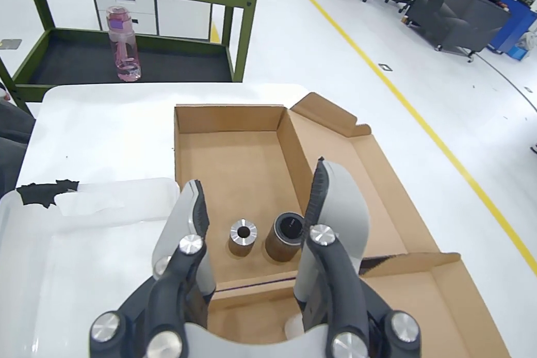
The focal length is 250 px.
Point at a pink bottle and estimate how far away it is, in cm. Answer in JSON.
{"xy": [121, 33], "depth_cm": 70.9}
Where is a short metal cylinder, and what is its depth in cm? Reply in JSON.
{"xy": [284, 239], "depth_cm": 33.0}
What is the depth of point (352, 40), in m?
2.47
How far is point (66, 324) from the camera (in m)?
0.29
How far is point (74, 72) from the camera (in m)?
0.80
